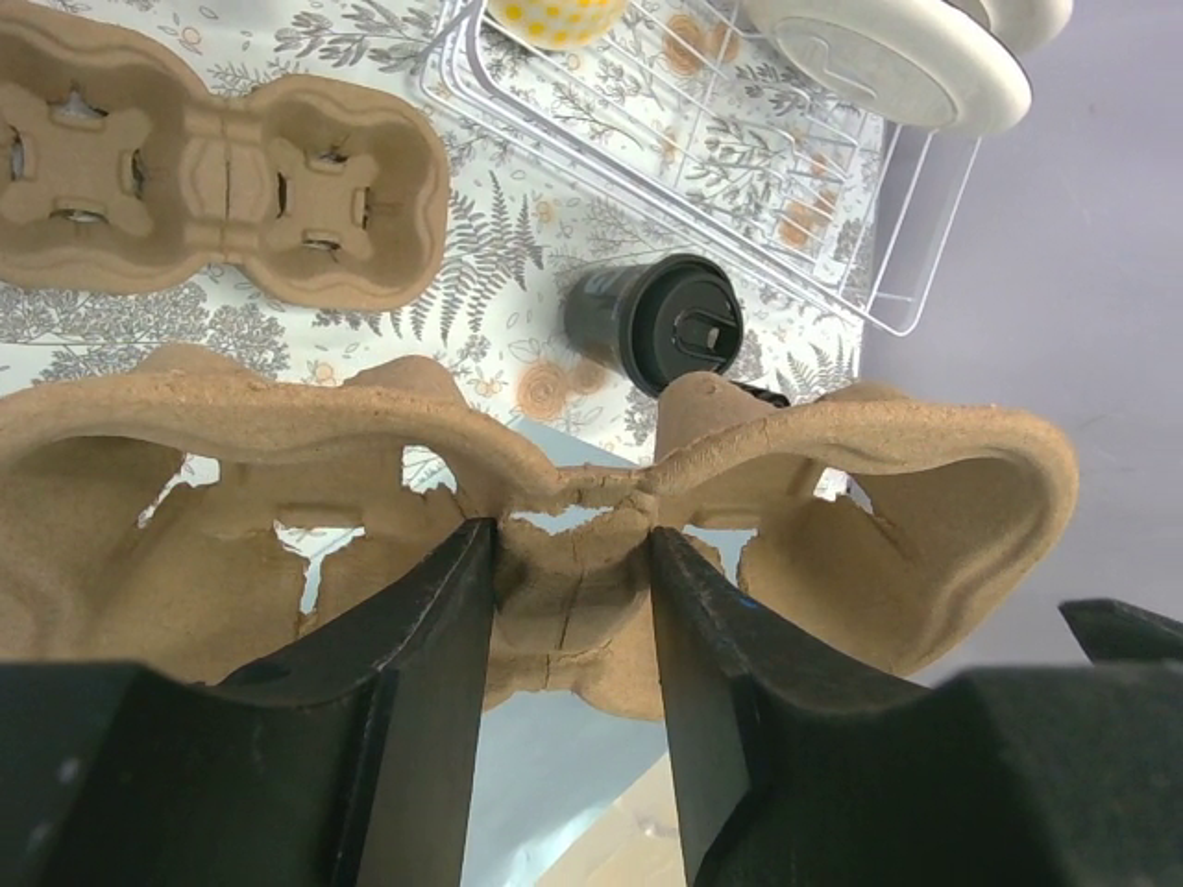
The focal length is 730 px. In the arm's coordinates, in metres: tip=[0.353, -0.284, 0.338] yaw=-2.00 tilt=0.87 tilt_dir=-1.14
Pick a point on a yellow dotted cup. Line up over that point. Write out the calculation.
Yellow dotted cup: pixel (564, 32)
Where the gripper would land: (570, 537)
Error right in the picture ≈ 0.194 m
Error up in the picture ≈ 0.183 m
Picture right, in the arm's axes = (cos(yaw), sin(yaw)) = (cos(-2.00), sin(-2.00)) = (-0.416, -0.909)
Picture up, in the arm's axes = (-sin(yaw), cos(yaw)) = (0.909, -0.416)
Move = error right × picture right + error up × picture up = 0.194 × (-0.416, -0.909) + 0.183 × (0.909, -0.416) = (0.086, -0.252) m
Goal = tip + move = (0.353, -0.284) + (0.086, -0.252) = (0.439, -0.536) m
Distance to move = √(0.086² + (-0.252)²) = 0.266 m
Lined up to begin with (within 0.02 m)? 0.266 ≥ 0.02, so no
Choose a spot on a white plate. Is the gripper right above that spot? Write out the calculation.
White plate: pixel (917, 63)
Where the gripper would land: (570, 537)
Error right in the picture ≈ 0.350 m
Error up in the picture ≈ 0.166 m
Picture right, in the arm's axes = (cos(yaw), sin(yaw)) = (cos(-2.00), sin(-2.00)) = (-0.416, -0.909)
Picture up, in the arm's axes = (-sin(yaw), cos(yaw)) = (0.909, -0.416)
Move = error right × picture right + error up × picture up = 0.350 × (-0.416, -0.909) + 0.166 × (0.909, -0.416) = (0.005, -0.387) m
Goal = tip + move = (0.353, -0.284) + (0.005, -0.387) = (0.358, -0.671) m
Distance to move = √(0.005² + (-0.387)²) = 0.387 m
Lined up (within 0.02 m)? 0.387 ≥ 0.02, so no
